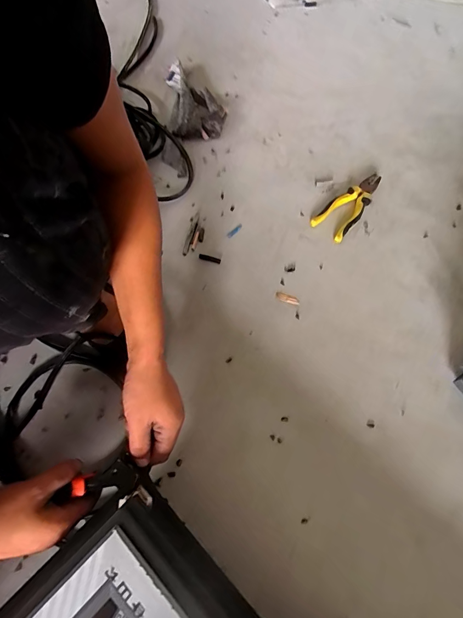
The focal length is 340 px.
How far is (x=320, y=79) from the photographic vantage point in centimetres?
86.0

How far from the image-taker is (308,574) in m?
0.434

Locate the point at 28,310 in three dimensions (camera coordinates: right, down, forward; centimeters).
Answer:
(-10.1, 0.1, 17.1)

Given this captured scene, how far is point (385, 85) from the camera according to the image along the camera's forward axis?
82.4 centimetres

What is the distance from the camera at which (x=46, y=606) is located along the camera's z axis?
29.1 centimetres

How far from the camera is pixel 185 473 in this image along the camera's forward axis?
0.483 metres

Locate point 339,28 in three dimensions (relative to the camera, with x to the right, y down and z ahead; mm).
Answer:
(306, -795, 969)

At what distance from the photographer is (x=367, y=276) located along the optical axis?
0.622 m

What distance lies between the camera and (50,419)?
50.3 centimetres

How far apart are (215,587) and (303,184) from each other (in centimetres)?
68.0

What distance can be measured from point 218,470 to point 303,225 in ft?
1.524

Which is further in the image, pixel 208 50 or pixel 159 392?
pixel 208 50

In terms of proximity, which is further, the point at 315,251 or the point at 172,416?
the point at 315,251

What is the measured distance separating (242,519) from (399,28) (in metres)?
1.260

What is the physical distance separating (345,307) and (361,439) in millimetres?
215

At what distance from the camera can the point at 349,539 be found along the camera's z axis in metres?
0.452

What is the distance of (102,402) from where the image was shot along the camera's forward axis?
0.512 m

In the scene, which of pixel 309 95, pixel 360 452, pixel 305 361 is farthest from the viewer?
pixel 309 95

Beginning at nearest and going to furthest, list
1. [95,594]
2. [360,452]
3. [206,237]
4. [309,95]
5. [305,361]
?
1. [95,594]
2. [360,452]
3. [305,361]
4. [206,237]
5. [309,95]

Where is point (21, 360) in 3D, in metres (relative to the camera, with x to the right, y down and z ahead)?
(-0.331, 0.081, 0.539)

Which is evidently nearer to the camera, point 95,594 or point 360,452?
point 95,594

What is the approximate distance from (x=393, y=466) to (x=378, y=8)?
3.915ft

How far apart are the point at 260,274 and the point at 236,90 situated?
50.4 cm
